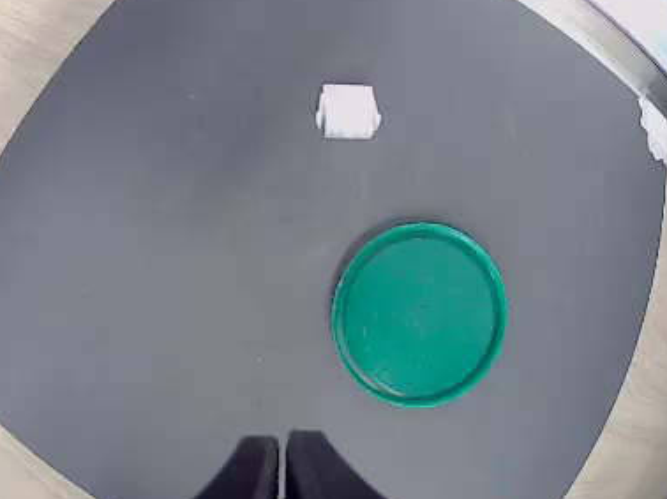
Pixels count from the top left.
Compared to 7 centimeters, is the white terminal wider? no
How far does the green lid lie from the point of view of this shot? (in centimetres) about 21.7 centimeters
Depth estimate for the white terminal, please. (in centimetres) about 23.8 centimeters
